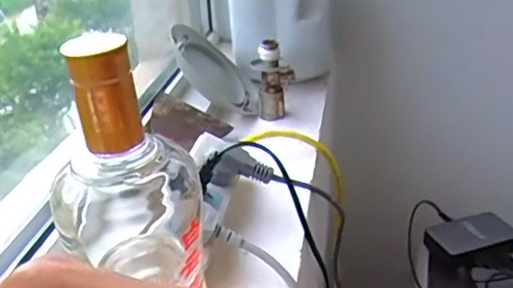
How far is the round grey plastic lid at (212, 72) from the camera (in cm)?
67.6
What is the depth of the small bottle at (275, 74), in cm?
64.8
